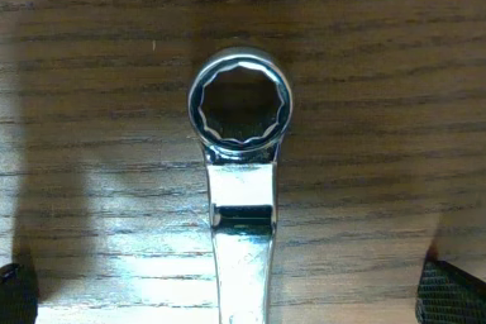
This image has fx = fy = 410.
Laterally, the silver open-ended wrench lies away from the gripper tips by 4 millimeters to the right.
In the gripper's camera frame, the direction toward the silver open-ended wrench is up.
